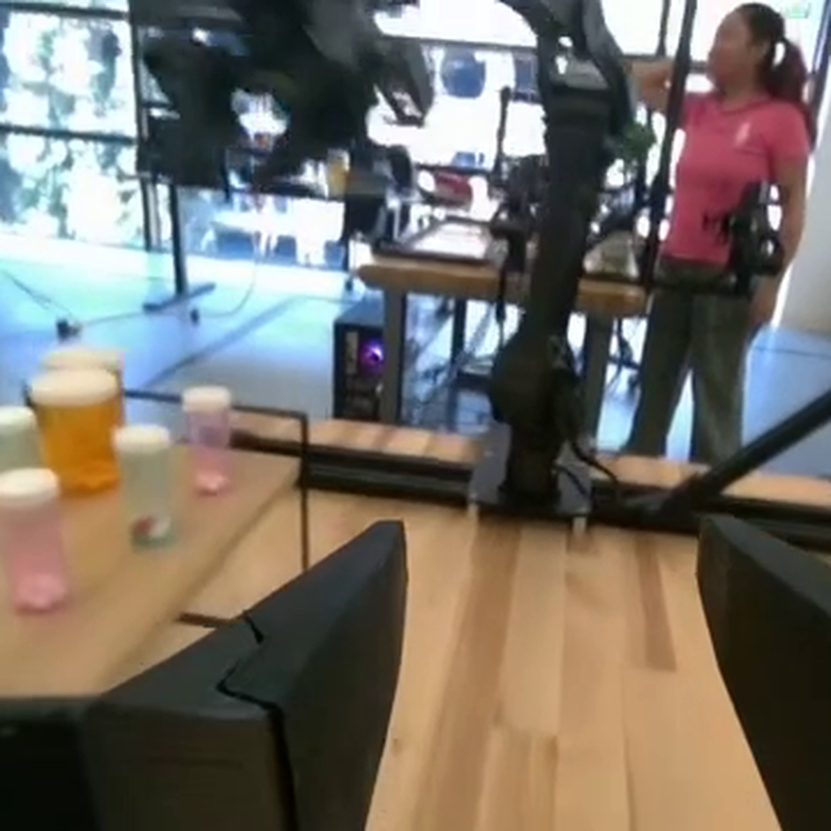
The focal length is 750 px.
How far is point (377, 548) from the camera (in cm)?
9.4
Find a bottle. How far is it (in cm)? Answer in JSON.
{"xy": [21, 488], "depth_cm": 31.9}
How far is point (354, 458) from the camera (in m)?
0.829
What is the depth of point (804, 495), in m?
0.866
